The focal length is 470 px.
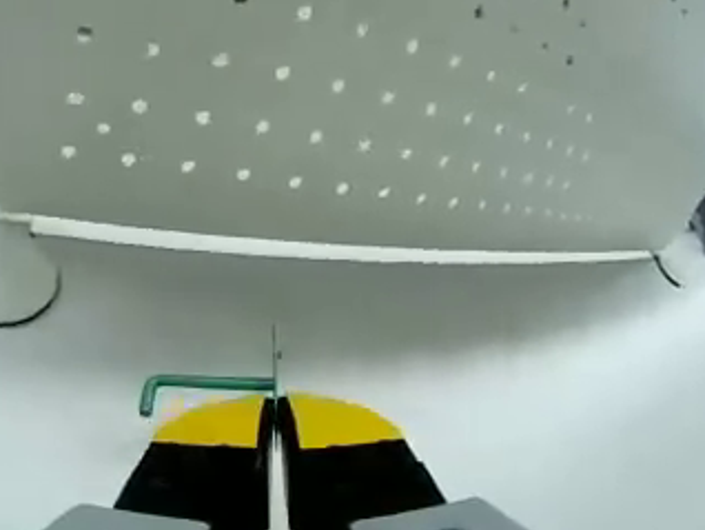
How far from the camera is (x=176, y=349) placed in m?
0.183

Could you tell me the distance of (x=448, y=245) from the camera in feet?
1.007

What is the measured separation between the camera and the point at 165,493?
0.070 metres

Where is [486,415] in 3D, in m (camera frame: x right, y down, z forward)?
(0.073, 0.081, 0.235)

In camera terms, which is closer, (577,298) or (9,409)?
(9,409)

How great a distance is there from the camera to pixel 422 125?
21.8 centimetres

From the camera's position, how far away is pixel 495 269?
339 millimetres

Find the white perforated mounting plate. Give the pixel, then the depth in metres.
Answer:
(433, 9), 0.172 metres

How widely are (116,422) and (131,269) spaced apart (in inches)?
3.03

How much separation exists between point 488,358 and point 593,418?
9.2 centimetres

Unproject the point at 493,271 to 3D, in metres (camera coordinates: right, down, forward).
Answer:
(0.103, 0.008, 0.335)

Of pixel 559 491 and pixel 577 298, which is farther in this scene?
pixel 577 298

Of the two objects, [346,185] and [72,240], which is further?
[346,185]

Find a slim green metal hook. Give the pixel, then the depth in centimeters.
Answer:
[222,384], 18.0 centimeters

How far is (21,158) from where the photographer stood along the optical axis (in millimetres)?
153

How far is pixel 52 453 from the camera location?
0.128m

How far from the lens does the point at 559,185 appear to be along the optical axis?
0.308 metres

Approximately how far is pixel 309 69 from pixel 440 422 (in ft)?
0.564

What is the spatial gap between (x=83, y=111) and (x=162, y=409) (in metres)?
0.119
